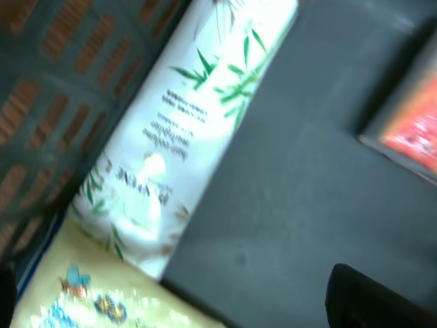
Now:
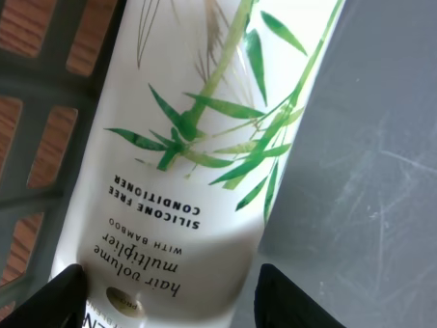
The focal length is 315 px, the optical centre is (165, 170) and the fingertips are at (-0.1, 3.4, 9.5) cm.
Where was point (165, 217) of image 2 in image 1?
[190, 114]
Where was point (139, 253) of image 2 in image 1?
[171, 132]
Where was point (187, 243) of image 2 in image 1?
[197, 130]
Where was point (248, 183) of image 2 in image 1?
[231, 105]
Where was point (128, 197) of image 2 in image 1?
[173, 101]
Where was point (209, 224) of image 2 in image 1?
[210, 121]
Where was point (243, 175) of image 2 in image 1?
[229, 100]
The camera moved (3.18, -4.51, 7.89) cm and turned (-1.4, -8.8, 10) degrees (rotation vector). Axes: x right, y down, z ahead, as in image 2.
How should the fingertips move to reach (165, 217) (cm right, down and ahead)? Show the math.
Match in image 1: (190, 114)
Lens distortion: small
With the camera's turn undone = (190, 114) rotated by (1.4, 8.8, -10) degrees = (228, 97)
Disparity in y = 97 − 217 = -120 px
Pixels from centre = 97 − 170 = -73 px
Depth = (focal length × move down − pixels from centre × move ahead) ÷ disparity = (315 × (-4.51) − (-73) × 7.89) ÷ (-120) = (-1420.65 − (-575.97)) ÷ (-120) = -844.68 ÷ (-120) = 7.0 cm
Right of the camera = (x − centre x) × depth ÷ focal length = (165 − 165) × 7.0 ÷ 315 = 0.0 cm
Down from the camera = (y − centre y) × depth ÷ focal length = (217 − 170) × 7.0 ÷ 315 = 1.0 cm
Offset = (right, down, depth) − fingertips = (0.0, 1.0, 7.0) − (-0.1, 3.4, 9.5) = (0.1, -2.4, -2.5) cm
Would the fingertips close on that exact spot? no
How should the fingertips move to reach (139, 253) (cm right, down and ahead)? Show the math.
Match in image 1: (171, 132)
Lens distortion: small
With the camera's turn undone = (171, 132) rotated by (1.4, 8.8, -10) degrees = (212, 119)
Disparity in y = 119 − 253 = -134 px
Pixels from centre = 119 − 170 = -51 px
Depth = (focal length × move down − pixels from centre × move ahead) ÷ disparity = (315 × (-4.51) − (-51) × 7.89) ÷ (-134) = (-1420.65 − (-402.39)) ÷ (-134) = -1018.26 ÷ (-134) = 7.6 cm
Right of the camera = (x − centre x) × depth ÷ focal length = (139 − 165) × 7.6 ÷ 315 = -0.6 cm
Down from the camera = (y − centre y) × depth ÷ focal length = (253 − 170) × 7.6 ÷ 315 = 2.0 cm
Offset = (right, down, depth) − fingertips = (-0.6, 2.0, 7.6) − (-0.1, 3.4, 9.5) = (-0.5, -1.4, -1.9) cm
Would the fingertips close on that exact spot? no
